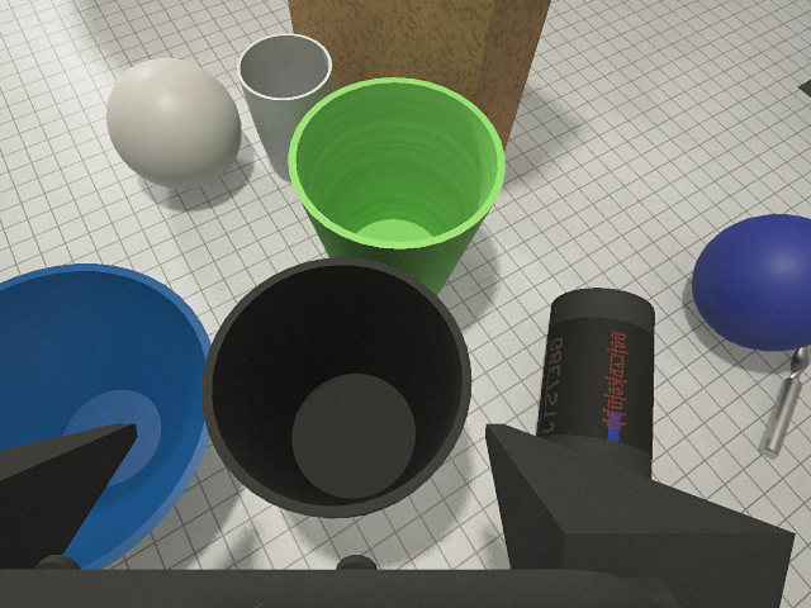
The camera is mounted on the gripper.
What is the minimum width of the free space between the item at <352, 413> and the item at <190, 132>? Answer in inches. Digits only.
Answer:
4.6
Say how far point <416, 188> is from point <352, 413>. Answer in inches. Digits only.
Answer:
4.7
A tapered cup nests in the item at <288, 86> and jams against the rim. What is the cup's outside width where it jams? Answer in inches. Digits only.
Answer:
1.7
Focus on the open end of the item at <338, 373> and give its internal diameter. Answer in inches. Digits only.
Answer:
3.0
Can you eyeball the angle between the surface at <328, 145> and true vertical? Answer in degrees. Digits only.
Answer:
9
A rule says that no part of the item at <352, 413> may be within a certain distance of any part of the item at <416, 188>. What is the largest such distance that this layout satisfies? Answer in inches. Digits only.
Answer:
0.4
